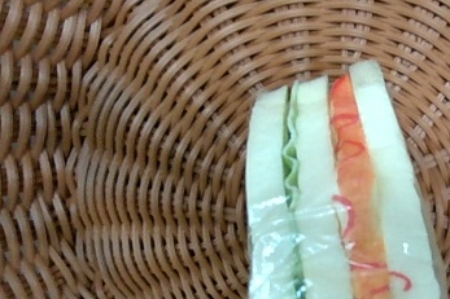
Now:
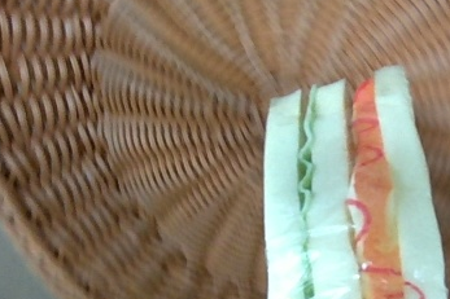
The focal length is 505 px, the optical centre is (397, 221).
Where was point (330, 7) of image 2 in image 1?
[417, 81]
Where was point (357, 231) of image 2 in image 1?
moved
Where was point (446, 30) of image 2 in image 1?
out of view
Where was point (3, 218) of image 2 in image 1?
out of view
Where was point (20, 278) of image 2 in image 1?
out of view
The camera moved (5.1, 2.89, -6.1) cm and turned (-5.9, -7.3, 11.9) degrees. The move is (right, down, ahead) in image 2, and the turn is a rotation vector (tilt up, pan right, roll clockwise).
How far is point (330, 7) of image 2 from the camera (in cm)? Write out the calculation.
Same point in image 1: (417, 81)
Lens distortion: small
Corrected for the turn = (417, 81) rotated by (5.9, 7.3, -11.9) degrees = (447, 14)
Parallax in x = 447 − 330 = 117 px
Pixels from centre = 447 − 397 = 50 px
Depth = (focal length × move right − pixels from centre × move ahead) ÷ parallax = (505 × 5.1 − 50 × (-6.1)) ÷ 117 = (2575.5 − (-305)) ÷ 117 = 2880.5 ÷ 117 = 24.6 cm
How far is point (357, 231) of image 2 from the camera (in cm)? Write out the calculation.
Same point in image 1: it moved, so can't triangulate
Depth by eye ≈ 13.9 cm
